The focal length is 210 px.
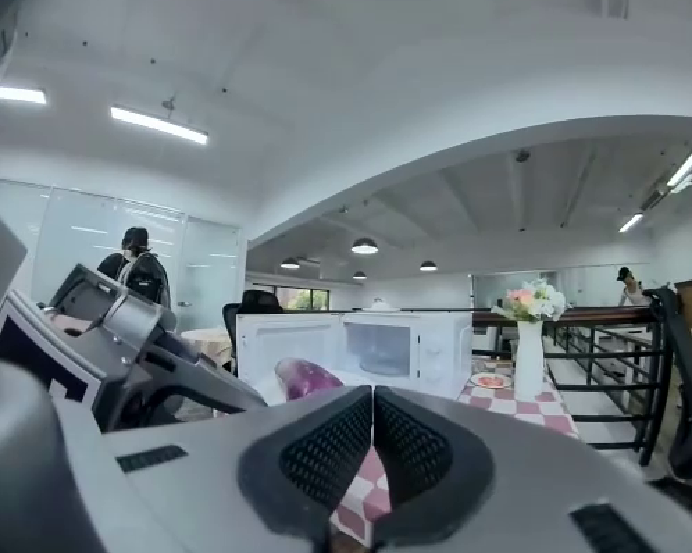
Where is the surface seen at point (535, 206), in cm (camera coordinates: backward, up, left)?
(-309.6, 147.6, -370.6)

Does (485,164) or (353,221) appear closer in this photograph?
(485,164)

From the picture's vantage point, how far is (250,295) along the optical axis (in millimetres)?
1574

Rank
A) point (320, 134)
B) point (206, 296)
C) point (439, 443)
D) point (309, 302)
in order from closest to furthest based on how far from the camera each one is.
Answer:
point (439, 443)
point (320, 134)
point (206, 296)
point (309, 302)

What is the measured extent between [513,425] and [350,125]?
8.668 ft

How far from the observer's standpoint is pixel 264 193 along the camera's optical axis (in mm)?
3453

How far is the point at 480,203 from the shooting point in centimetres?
356.4

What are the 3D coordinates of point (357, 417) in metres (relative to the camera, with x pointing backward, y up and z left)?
(-0.087, -0.066, -0.004)

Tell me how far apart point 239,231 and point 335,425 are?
4025 millimetres

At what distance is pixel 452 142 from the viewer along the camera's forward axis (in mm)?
1241

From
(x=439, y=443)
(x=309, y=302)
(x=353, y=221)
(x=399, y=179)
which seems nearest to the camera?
(x=439, y=443)

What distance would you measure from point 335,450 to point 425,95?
2.227 meters

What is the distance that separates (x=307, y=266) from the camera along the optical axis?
19.145 feet

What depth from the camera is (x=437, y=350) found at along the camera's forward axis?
0.491 metres

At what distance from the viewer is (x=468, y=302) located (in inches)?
176.99

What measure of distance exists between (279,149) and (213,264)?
2141mm

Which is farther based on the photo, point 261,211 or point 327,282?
point 327,282

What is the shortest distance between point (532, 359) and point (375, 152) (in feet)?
6.312

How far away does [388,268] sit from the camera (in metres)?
5.579

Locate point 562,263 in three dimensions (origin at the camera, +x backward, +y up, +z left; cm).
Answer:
(-331.7, 37.6, -485.5)

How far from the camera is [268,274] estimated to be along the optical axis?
217.21 inches

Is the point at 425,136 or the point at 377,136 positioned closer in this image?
the point at 425,136

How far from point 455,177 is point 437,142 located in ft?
7.261
